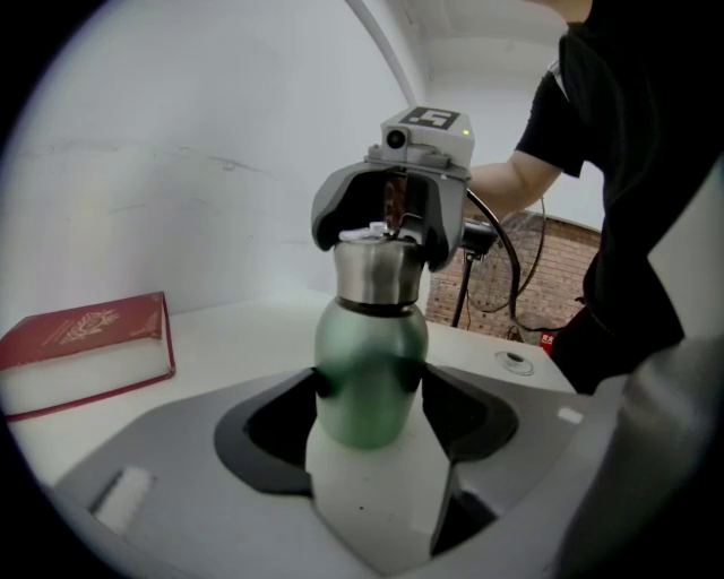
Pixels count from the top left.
### When you look at this photo, can you tell me which of the two, the bottle at pixel (x=369, y=363) or point (x=286, y=271), is positioned farther away from the camera that took it?
point (x=286, y=271)

### When you look at this photo, can you tell me which of the two, the steel lid at pixel (x=380, y=271) or point (x=306, y=259), is positioned farther away from the camera that took it?
point (x=306, y=259)

### When you look at this photo, can you tell me which of the two, point (x=224, y=326) or point (x=372, y=275), is positioned farther away from the camera that took it?
point (x=224, y=326)

### When you look at this photo, can you tell me which of the two, point (x=346, y=429) or point (x=459, y=389), is positioned farther away from the camera that took it?
point (x=346, y=429)

### Estimate depth: point (x=402, y=243). [cm] No need to be exact.
9

